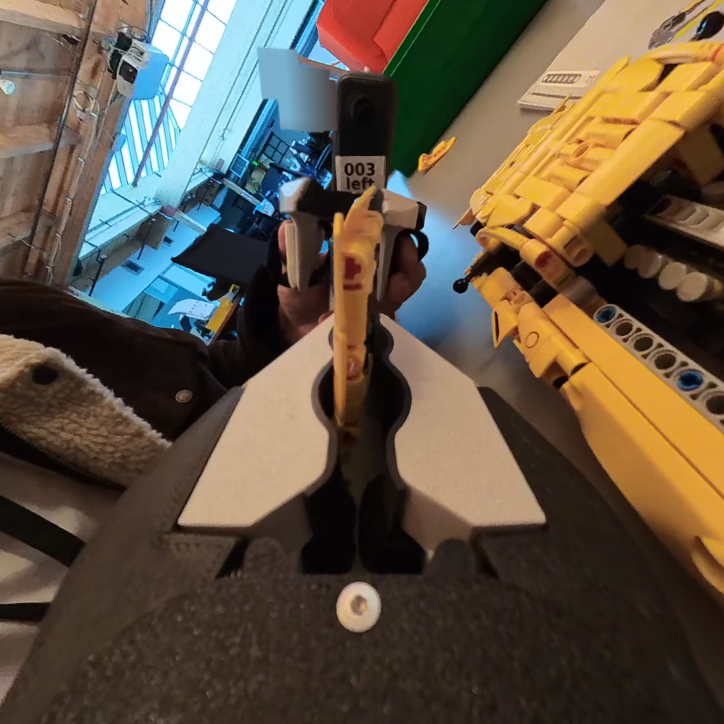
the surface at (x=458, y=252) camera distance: 304 millimetres
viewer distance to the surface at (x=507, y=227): 138 millimetres
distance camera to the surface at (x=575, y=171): 117 millimetres
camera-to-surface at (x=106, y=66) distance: 3876 millimetres
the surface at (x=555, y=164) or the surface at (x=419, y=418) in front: The surface at (x=419, y=418)
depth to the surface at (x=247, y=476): 73 millimetres
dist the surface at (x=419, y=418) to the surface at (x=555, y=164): 108 millimetres
